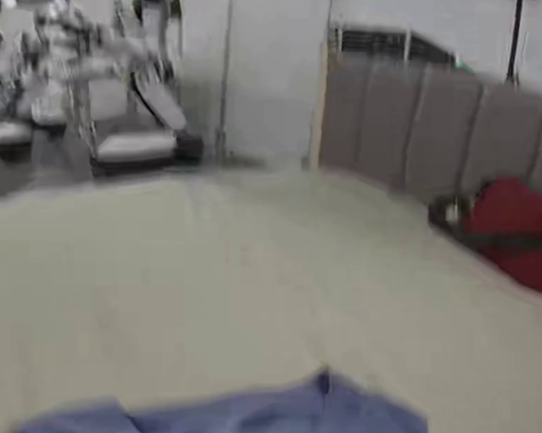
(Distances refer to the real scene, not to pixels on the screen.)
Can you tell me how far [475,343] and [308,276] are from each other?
0.232 m

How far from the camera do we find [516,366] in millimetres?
390

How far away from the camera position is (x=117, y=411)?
0.243m

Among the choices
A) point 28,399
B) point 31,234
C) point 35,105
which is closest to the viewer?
point 28,399

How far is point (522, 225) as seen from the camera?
646 mm

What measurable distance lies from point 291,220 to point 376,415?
491mm

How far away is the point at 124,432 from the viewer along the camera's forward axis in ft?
0.740

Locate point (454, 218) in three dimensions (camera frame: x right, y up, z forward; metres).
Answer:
(0.380, 0.012, 0.782)

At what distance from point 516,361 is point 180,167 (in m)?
2.203

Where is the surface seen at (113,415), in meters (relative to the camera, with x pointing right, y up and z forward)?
(-0.112, -0.137, 0.238)

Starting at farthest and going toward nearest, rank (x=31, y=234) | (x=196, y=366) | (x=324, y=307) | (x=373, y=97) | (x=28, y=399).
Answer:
(x=373, y=97)
(x=31, y=234)
(x=324, y=307)
(x=196, y=366)
(x=28, y=399)

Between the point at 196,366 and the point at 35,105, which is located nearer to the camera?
the point at 196,366

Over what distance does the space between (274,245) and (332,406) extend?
352mm

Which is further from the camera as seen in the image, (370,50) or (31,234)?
(370,50)

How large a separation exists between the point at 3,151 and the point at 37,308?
3226 mm

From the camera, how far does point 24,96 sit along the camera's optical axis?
388.9 cm

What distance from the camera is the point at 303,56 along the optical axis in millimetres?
2674

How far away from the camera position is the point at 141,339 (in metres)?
0.351

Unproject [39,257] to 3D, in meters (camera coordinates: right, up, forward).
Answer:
(-0.325, -0.043, 0.496)

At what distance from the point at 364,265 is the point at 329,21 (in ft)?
7.854

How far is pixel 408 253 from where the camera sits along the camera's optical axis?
0.660 metres

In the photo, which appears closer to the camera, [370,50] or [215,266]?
[215,266]

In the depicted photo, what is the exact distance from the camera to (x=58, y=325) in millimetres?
355
